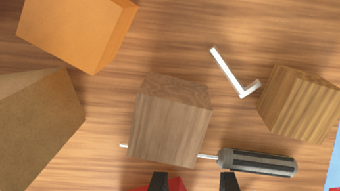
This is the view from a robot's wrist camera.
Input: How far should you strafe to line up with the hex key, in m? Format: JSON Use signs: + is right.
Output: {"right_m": 0.025}
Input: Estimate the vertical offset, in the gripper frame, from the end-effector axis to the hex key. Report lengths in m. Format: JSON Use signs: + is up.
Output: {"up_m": 0.080}
